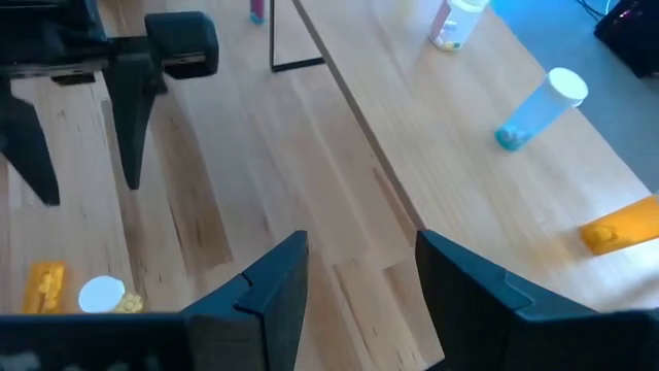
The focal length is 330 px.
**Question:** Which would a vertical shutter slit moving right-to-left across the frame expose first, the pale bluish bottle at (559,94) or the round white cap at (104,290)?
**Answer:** the pale bluish bottle

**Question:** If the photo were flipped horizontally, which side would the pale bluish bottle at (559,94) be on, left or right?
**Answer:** left

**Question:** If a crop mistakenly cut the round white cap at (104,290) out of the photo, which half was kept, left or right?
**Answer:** right

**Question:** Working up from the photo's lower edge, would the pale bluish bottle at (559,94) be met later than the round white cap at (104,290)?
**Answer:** yes

